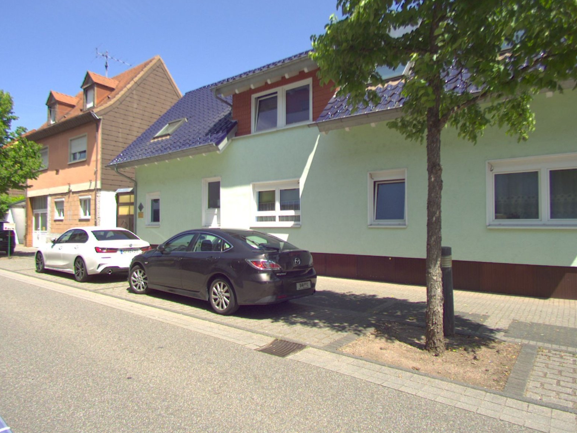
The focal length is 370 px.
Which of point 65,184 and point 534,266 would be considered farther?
point 65,184

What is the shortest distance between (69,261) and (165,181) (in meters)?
5.86

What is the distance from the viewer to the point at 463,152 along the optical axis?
28.2 feet

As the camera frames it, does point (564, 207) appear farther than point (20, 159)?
No

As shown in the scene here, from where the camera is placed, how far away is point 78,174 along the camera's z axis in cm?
1946

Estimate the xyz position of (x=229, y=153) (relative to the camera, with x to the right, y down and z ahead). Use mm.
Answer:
(-2068, -2146, 12898)

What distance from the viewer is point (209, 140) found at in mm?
12372

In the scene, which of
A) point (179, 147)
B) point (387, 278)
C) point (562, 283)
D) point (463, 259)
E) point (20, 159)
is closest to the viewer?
point (562, 283)

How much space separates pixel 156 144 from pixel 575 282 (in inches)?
555

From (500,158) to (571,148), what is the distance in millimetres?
1181

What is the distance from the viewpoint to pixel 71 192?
65.1ft

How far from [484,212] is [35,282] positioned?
36.8 ft

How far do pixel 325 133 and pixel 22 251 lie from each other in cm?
1962

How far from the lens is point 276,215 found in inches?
464

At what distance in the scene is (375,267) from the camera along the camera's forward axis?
978cm

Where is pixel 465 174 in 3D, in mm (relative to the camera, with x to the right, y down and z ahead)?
(3986, -915, 8605)

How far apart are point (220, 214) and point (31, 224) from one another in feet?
58.8

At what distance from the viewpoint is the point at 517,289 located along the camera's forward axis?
802 cm

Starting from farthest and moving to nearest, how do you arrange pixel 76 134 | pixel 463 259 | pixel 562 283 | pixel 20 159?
pixel 76 134 > pixel 20 159 > pixel 463 259 > pixel 562 283

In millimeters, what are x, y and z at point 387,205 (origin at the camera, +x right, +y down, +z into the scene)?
(2588, -279, 9860)

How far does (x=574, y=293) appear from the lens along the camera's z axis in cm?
748

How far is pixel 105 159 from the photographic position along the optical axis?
18.4 m

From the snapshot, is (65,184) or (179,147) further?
(65,184)
